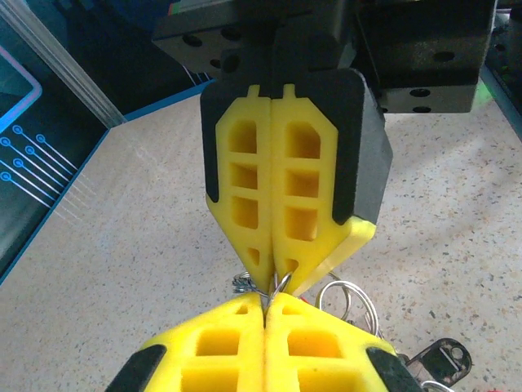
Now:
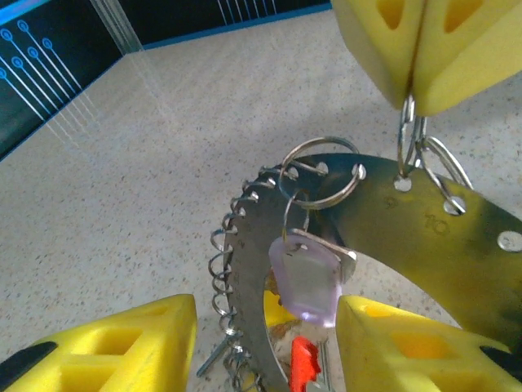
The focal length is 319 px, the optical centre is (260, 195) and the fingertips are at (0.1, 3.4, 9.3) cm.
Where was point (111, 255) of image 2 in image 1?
[139, 333]
